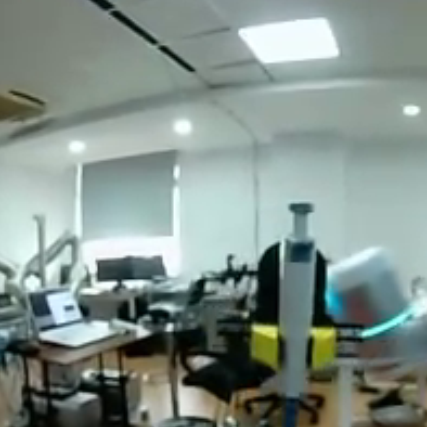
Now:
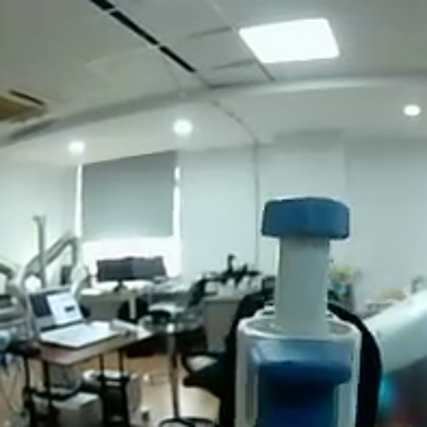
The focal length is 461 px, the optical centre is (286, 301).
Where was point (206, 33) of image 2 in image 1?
[206, 33]
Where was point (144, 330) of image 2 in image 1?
[143, 329]
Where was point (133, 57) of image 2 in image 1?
[133, 57]
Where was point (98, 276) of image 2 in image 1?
[98, 275]
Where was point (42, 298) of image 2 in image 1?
[41, 297]
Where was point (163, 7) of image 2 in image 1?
[163, 7]
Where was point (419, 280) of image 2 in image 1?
[418, 281]
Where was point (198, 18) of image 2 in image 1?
[197, 18]
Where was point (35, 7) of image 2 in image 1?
[35, 7]
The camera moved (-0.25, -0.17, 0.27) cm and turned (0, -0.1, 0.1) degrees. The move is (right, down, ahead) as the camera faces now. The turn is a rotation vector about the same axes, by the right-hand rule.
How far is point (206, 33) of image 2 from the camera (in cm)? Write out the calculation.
In image 1: (206, 33)
Lens distortion: too large to triangulate
Depth ≈ 265.8 cm
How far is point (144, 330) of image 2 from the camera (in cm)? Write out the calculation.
In image 1: (143, 329)
Lens distortion: too large to triangulate
Depth ≈ 237.3 cm
